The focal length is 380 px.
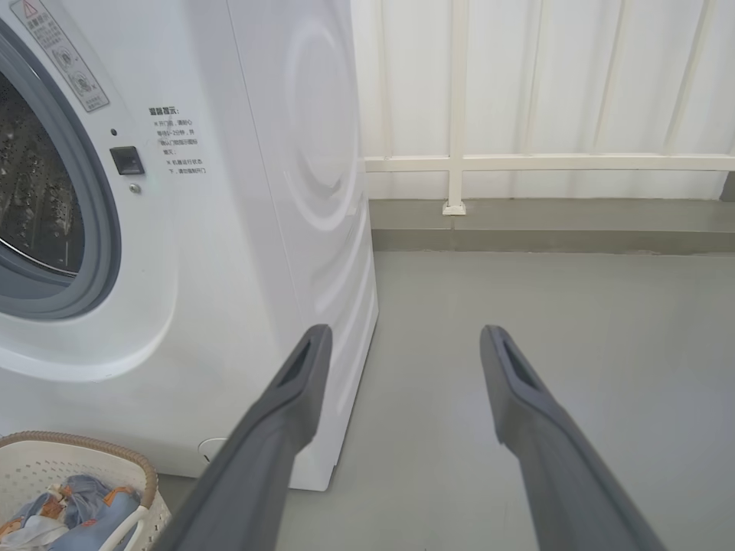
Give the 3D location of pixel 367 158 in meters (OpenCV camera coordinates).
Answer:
(0.000, -0.338, 1.099)

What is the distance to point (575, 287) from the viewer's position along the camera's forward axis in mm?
892

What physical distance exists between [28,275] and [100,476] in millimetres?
263

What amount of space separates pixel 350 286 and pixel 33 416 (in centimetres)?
45.4

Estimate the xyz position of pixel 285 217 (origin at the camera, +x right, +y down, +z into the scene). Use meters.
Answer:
(-0.076, -0.053, 0.357)

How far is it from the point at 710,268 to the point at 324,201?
1013mm

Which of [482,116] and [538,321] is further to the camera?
[482,116]

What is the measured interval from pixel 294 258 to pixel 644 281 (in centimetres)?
90.0

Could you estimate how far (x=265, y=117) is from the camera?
313mm

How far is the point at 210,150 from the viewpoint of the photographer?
0.868ft

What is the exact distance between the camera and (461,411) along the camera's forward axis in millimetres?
615

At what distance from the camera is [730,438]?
50.9cm

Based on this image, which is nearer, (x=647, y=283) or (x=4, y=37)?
(x=4, y=37)

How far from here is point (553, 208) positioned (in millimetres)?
1139

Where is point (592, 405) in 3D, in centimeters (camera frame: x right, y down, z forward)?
(36.3, 21.1, 59.4)

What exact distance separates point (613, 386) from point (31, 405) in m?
0.859

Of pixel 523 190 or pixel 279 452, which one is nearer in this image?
pixel 279 452

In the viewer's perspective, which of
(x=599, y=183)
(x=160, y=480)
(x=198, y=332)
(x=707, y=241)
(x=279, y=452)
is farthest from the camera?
(x=599, y=183)

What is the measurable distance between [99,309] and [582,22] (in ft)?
3.679

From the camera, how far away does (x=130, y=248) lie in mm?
350

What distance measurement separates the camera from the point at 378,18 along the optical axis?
946 mm

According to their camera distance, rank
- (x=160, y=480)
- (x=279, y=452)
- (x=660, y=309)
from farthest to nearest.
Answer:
(x=660, y=309), (x=160, y=480), (x=279, y=452)

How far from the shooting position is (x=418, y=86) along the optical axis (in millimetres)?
1010
